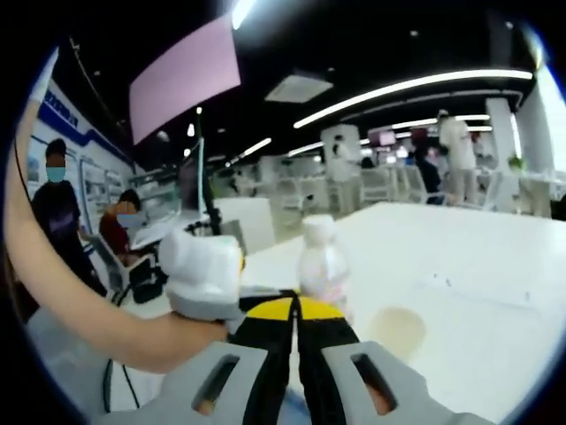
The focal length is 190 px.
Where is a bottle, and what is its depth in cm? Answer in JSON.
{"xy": [322, 261], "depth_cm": 17.6}
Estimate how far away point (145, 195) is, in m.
3.583
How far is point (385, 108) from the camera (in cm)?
416.0
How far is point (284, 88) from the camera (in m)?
2.632
